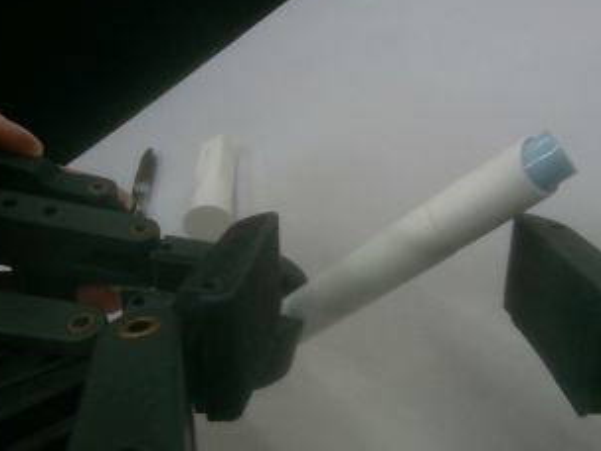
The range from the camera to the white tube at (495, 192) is 9 centimeters.
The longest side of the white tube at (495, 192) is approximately 7 centimeters.
